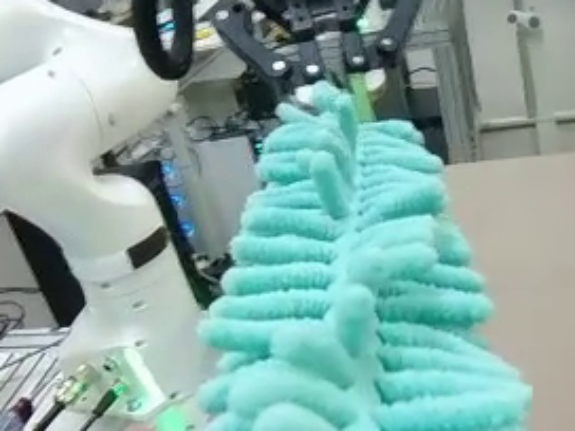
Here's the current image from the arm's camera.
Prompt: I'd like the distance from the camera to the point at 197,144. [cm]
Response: Roughly 239.3 centimetres from the viewpoint.

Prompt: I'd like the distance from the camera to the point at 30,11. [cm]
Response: Roughly 73.4 centimetres from the viewpoint.

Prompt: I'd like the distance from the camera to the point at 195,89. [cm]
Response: Roughly 240.0 centimetres from the viewpoint.

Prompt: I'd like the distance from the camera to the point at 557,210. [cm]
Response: Roughly 74.1 centimetres from the viewpoint.

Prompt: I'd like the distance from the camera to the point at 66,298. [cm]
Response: Roughly 236.5 centimetres from the viewpoint.

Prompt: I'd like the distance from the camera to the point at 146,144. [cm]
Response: Roughly 247.6 centimetres from the viewpoint.

